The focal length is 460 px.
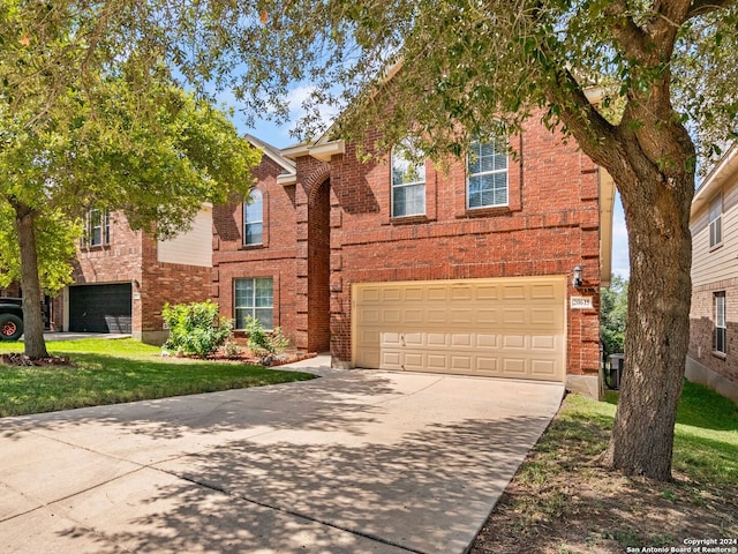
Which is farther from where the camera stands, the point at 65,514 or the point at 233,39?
the point at 233,39

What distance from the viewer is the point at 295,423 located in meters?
6.03

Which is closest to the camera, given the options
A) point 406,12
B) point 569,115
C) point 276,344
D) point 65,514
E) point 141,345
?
point 65,514

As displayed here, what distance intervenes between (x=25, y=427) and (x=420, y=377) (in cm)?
713

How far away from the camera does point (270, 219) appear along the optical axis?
15.2 meters

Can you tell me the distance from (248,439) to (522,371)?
6504 millimetres

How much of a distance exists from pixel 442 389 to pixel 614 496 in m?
5.31

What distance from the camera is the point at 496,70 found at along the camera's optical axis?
4.07m

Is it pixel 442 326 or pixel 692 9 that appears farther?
pixel 442 326

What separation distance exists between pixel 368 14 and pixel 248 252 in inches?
465

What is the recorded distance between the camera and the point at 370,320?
11.5 meters

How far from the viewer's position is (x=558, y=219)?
30.5 ft

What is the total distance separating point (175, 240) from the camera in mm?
19125

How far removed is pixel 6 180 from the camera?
26.1ft

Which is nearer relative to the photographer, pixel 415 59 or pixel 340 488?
pixel 340 488

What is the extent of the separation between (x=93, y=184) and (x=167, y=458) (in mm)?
6489

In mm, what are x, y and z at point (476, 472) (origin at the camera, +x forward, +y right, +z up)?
(4250, 1002, -1817)

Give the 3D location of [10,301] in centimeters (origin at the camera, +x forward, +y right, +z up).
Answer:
(1686, -1320, -91)

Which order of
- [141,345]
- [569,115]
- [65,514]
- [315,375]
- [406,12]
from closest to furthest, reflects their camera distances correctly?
[65,514]
[569,115]
[406,12]
[315,375]
[141,345]

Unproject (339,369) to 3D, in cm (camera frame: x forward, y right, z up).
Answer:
(1146, -74, -233)

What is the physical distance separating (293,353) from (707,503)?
1160 centimetres

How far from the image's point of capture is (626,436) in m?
4.12

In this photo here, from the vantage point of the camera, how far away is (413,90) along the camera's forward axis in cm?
561
